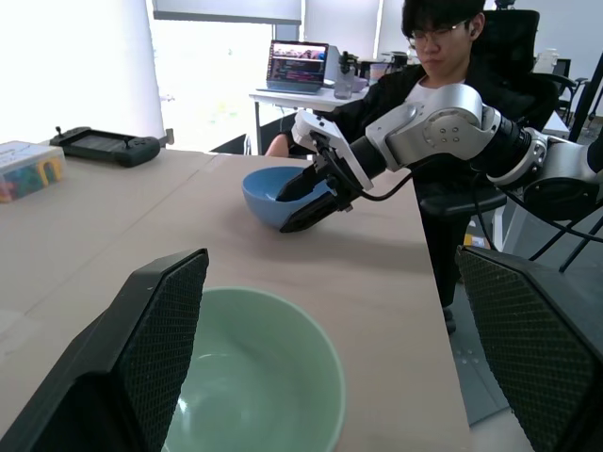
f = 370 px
Estimate how far point 511,181 lies from point 375,266 in the physical scene. -> around 16.7 centimeters
Depth estimate for the person at 443,57, please. -> around 89.9 centimeters
From the camera's point of view, is point 511,181 or point 281,185 farther away? -> point 281,185
Is point 520,412 more than 5 centimeters from where the picture was taken? -> yes
Out of point 305,356 and point 172,345, which is closer in? -> point 172,345
I need the actual distance from the person at 443,57 to point 281,185, not the on-screen one. -> around 62.1 centimeters
Point 375,266 vs point 563,339, which is nearer the lens? -> point 563,339
